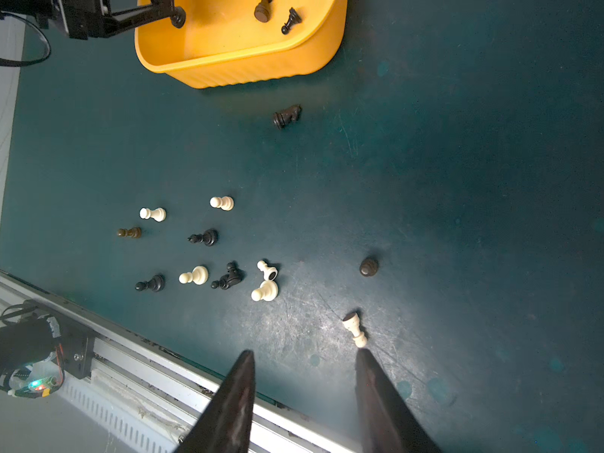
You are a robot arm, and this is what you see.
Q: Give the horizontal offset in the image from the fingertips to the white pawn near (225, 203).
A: Roughly 88 millimeters left.
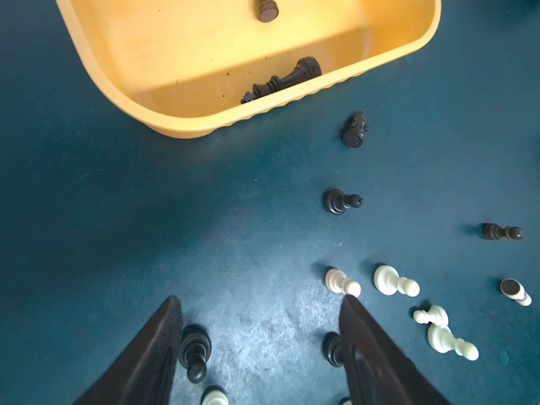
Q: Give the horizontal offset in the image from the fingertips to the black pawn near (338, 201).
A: Roughly 62 millimeters right.
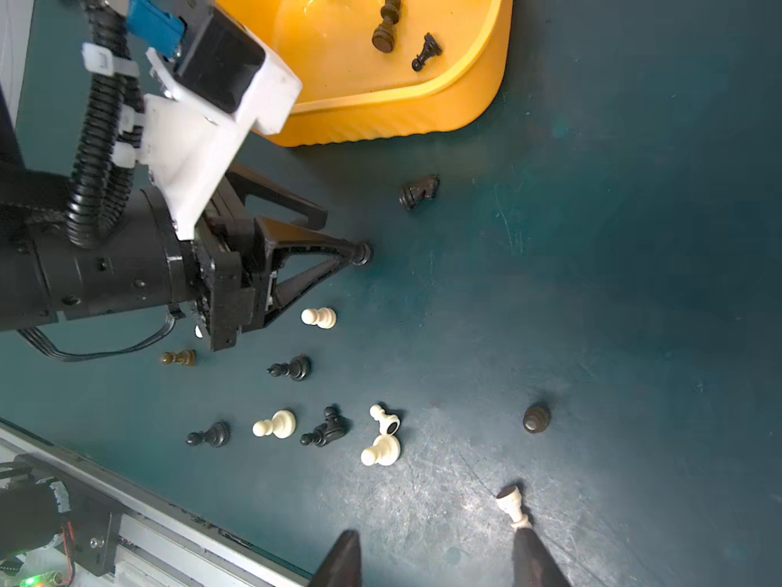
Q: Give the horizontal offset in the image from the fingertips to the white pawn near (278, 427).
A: Roughly 123 millimeters left.
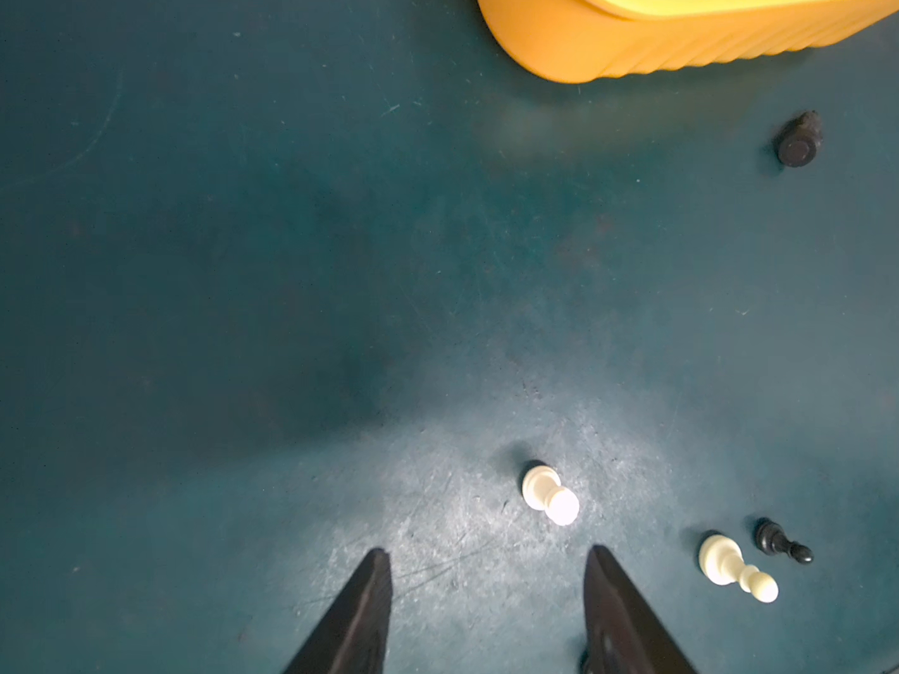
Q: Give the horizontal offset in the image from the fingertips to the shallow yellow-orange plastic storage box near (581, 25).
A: Roughly 32 millimeters right.
